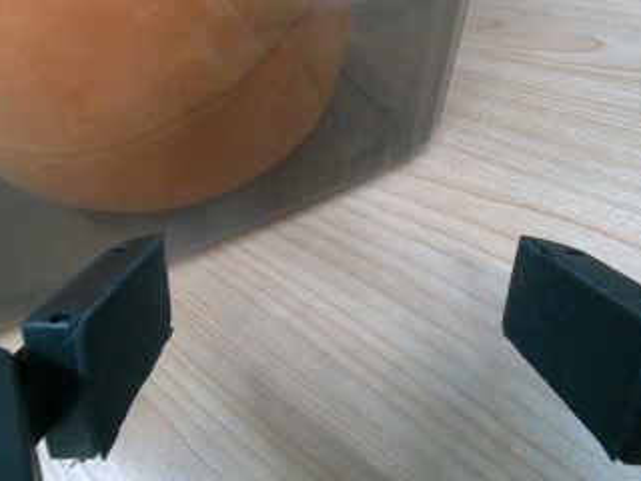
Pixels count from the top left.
(1) what depth is the surface at (183, 341) at
(in inches) Round it.
Solution: 5
(2) i need the depth for the surface at (443, 391)
(in inches) Round it.
Solution: 4
(3) distance camera the surface at (209, 271)
(in inches) Round it.
Solution: 6
(4) Depth of the surface at (269, 257) from the viewer (inches)? Round it.
Solution: 6
(5) Is the surface at (257, 189) nearer to the point the photo was taken from than the surface at (241, 449)?
Solution: No.
(6) Roughly how far is the surface at (395, 317) from the surface at (443, 391) in the actual scene (inches)? Round it.
Solution: 1
(7) distance camera the surface at (395, 317)
(in inches) Round it.
Solution: 5
